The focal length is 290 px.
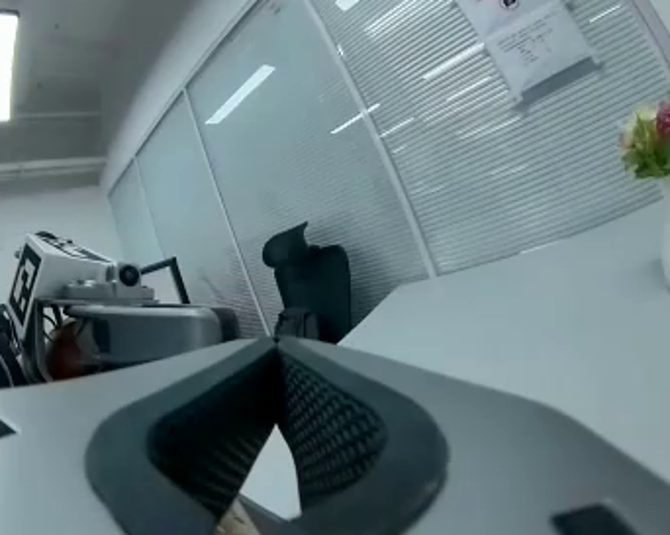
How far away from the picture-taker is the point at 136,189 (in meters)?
2.365

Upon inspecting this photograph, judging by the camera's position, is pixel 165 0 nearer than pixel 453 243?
No

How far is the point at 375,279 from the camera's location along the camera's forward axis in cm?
137.5

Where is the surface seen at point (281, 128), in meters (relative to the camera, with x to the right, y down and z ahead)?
(-0.262, -0.697, 1.360)

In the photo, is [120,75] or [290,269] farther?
[120,75]

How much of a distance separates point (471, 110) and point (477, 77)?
4.83 inches

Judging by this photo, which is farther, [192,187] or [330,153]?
[192,187]

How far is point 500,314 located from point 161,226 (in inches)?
97.92

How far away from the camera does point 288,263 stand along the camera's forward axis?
1383mm

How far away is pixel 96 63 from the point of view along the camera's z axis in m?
1.976

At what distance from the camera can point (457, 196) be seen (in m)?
1.080

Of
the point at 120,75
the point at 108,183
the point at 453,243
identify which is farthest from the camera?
the point at 108,183

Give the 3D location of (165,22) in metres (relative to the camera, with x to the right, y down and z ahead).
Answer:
(-1.276, -1.852, 1.533)

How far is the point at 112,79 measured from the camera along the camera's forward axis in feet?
7.030

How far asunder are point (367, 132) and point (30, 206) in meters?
3.682

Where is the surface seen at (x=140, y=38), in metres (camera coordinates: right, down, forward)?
(-1.687, -1.961, 1.730)

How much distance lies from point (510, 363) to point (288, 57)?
1470 mm

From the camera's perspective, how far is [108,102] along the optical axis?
2.302 metres

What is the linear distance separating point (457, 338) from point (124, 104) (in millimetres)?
3194

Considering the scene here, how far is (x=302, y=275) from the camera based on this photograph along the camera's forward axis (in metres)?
1.364

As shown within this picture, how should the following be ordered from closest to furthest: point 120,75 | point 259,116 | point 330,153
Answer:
1. point 330,153
2. point 259,116
3. point 120,75

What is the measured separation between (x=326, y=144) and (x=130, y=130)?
2.185m

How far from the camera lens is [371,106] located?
1.112 m
